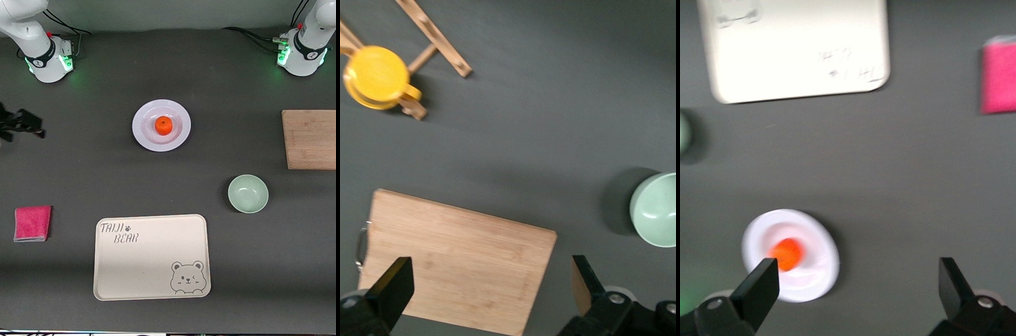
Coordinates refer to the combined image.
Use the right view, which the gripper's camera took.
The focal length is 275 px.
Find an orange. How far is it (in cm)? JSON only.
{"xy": [786, 254], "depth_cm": 57.7}
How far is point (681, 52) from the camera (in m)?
0.602
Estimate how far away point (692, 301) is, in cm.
75.0
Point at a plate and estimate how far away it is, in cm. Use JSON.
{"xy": [818, 274], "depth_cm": 60.3}
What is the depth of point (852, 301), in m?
0.621
